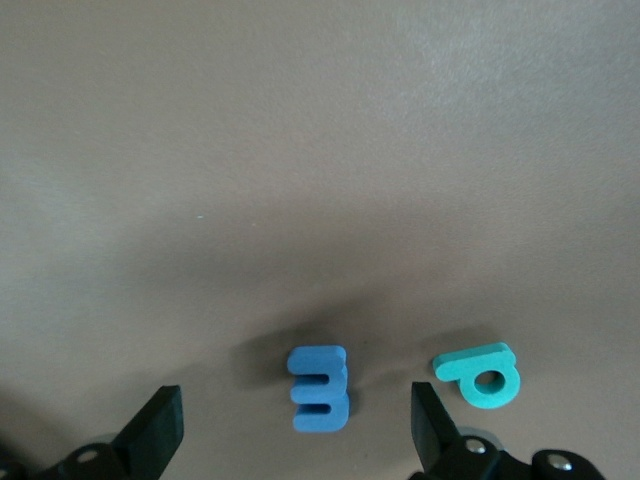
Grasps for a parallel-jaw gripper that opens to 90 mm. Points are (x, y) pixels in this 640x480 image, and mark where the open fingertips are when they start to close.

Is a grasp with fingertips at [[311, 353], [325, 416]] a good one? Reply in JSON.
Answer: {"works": false, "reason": "too_narrow"}

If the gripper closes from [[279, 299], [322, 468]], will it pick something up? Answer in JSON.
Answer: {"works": true}

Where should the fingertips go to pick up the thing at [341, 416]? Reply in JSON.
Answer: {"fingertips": [[307, 312], [329, 452]]}

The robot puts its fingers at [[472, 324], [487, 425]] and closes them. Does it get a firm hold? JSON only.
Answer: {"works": true}

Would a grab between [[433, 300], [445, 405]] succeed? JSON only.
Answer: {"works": false, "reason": "slips"}

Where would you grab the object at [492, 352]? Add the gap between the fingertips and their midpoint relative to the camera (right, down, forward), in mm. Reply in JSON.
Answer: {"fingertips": [[464, 325], [484, 426]], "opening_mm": 47, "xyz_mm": [63, 55, 160]}

